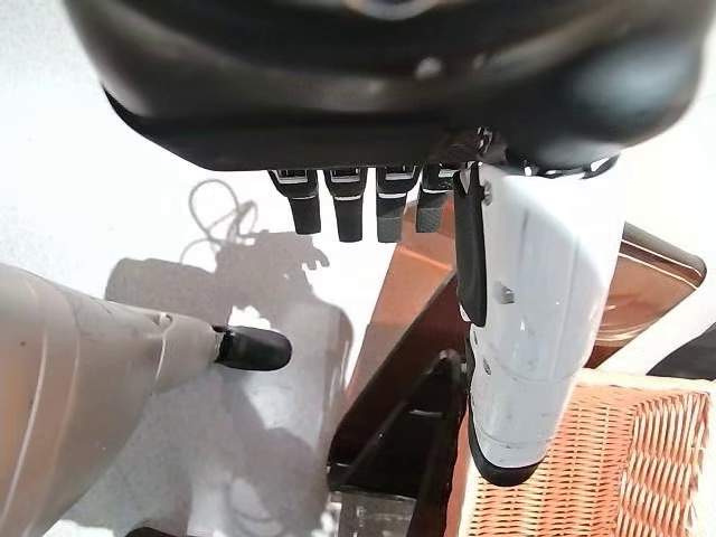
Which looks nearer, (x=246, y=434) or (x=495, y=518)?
(x=495, y=518)

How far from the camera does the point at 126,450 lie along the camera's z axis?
1.631 feet

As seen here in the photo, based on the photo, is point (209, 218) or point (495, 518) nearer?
point (495, 518)

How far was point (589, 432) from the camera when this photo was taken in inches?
13.56

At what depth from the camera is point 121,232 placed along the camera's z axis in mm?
537

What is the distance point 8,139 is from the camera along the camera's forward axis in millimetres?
516

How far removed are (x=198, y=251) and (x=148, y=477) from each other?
0.323 metres

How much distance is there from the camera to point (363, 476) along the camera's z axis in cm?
47.5

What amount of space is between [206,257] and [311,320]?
19.2cm

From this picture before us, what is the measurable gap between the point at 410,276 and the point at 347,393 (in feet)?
0.760

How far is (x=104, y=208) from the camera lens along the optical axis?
0.535 meters

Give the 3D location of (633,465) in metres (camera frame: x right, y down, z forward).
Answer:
(0.251, 0.191, 0.339)

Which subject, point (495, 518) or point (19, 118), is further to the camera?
point (19, 118)

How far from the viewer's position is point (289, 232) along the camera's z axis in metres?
0.612

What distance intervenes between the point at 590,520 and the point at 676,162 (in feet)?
3.801

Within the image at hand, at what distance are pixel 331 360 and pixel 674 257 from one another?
47.7 centimetres

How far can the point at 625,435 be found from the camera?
13.82 inches

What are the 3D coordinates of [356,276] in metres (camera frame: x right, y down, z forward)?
(-0.020, 0.025, 0.637)

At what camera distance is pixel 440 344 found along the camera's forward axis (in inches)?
17.19

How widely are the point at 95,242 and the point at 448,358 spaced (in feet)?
1.709

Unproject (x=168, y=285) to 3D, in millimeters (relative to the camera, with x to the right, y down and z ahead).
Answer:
(-299, 34, 544)
